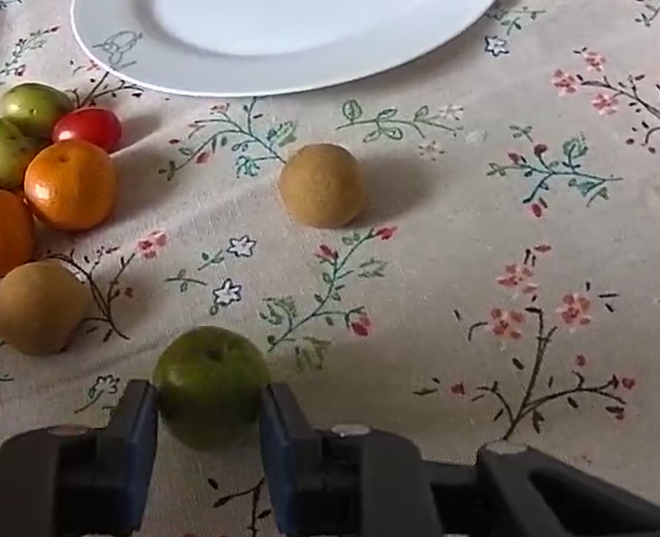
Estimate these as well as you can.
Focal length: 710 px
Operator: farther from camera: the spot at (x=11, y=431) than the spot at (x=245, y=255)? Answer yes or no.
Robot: No
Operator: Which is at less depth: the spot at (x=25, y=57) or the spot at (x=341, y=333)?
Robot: The spot at (x=341, y=333)
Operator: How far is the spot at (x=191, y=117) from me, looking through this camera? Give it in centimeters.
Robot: 26.5 cm
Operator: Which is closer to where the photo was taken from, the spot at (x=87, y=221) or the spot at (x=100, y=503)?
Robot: The spot at (x=100, y=503)
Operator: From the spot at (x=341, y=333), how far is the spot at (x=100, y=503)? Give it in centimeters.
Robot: 11.6 cm
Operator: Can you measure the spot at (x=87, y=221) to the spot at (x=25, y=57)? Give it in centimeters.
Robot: 13.7 cm
